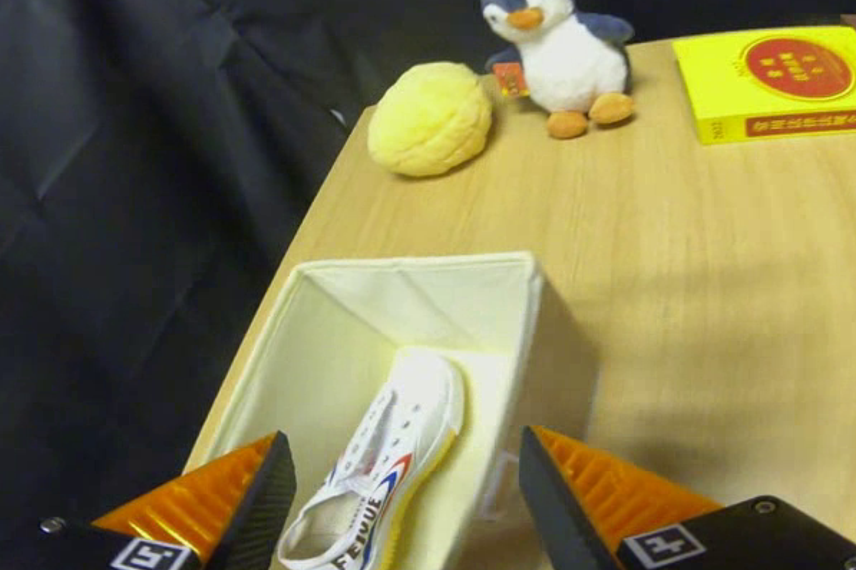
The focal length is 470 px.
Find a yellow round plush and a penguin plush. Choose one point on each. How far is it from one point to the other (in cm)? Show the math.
Yellow round plush: at (429, 125), depth ≈ 52.1 cm
Penguin plush: at (569, 42), depth ≈ 43.5 cm
Gap across the image ≈ 17.4 cm
Depth gap = 52.1 - 43.5 = 8.6 cm
Straight-line distance = √(gap across the image² + depth gap²) = √(17.4² + 8.6²) = 19.4 cm
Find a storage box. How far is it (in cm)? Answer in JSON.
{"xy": [473, 307], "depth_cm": 29.9}
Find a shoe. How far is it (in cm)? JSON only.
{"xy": [429, 411], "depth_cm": 33.6}
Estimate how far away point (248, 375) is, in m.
0.30
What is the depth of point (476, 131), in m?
0.54
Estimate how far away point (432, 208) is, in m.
0.57
